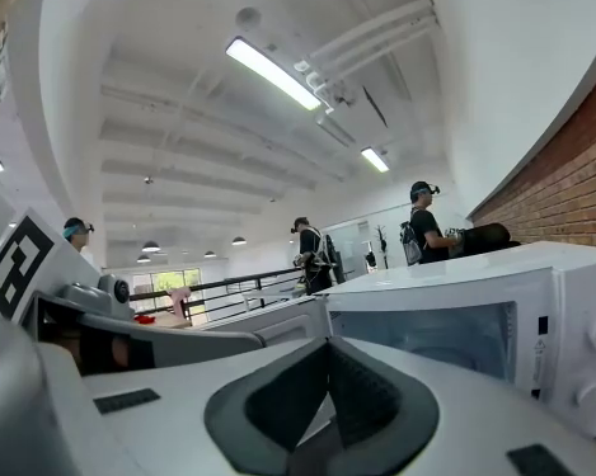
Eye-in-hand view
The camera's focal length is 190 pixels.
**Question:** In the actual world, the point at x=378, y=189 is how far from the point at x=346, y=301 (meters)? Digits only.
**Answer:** 4.950

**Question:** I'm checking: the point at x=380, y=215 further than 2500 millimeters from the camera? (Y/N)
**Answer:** Y

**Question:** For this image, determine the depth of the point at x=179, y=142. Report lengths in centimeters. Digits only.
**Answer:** 300.4

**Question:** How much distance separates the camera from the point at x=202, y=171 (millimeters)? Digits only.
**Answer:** 3959

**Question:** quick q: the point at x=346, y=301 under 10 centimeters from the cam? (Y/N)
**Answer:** N

